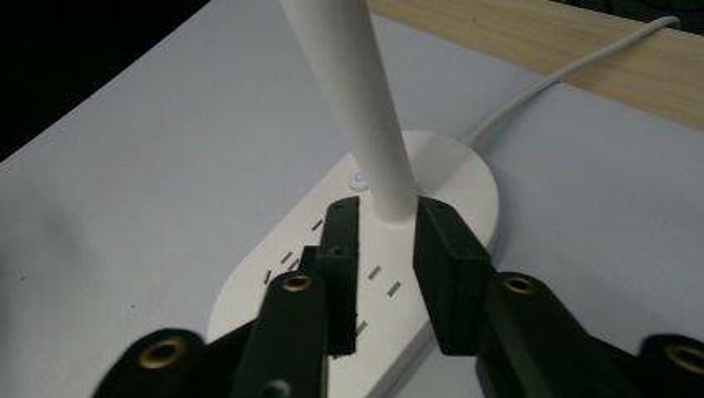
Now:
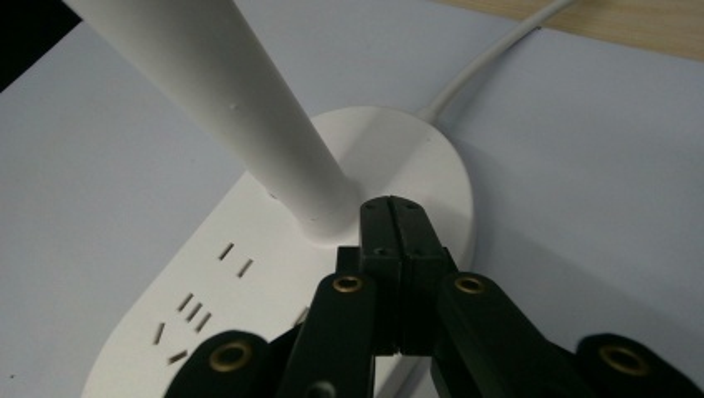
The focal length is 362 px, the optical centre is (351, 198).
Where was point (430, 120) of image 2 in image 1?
[471, 145]
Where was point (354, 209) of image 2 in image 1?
[415, 203]
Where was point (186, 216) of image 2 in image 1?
[271, 199]
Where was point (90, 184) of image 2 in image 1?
[187, 167]
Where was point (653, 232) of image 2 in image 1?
[624, 241]
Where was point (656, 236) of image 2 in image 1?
[626, 243]
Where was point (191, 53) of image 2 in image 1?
[365, 107]
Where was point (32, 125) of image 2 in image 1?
[133, 114]
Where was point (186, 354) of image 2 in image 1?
hidden
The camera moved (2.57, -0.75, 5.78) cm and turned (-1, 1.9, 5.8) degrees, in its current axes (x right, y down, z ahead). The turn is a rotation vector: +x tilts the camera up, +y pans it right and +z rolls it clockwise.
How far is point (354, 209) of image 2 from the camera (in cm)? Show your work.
Same point in image 1: (415, 203)
Lens distortion: small
Corrected for the turn = (415, 203) rotated by (1, -1.9, -5.8) degrees = (403, 191)
Disparity in x = 403 - 354 = 49 px
Pixels from centre = 403 - 351 = 52 px
Depth = (focal length · move right - pixels from centre · move ahead) / disparity = (362 · 2.57 - 52 · 5.78) / 49 = (930.34 - 300.56) / 49 = 629.78 / 49 = 12.9 cm
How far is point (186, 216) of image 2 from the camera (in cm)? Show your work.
Same point in image 1: (271, 199)
Lens distortion: small
Corrected for the turn = (271, 199) rotated by (1, -1.9, -5.8) degrees = (259, 201)
Disparity in x = 259 - 186 = 73 px
Pixels from centre = 259 - 351 = -92 px
Depth = (focal length · move right - pixels from centre · move ahead) / disparity = (362 · 2.57 - (-92) · 5.78) / 73 = (930.34 - (-531.76)) / 73 = 1462.1 / 73 = 20.0 cm
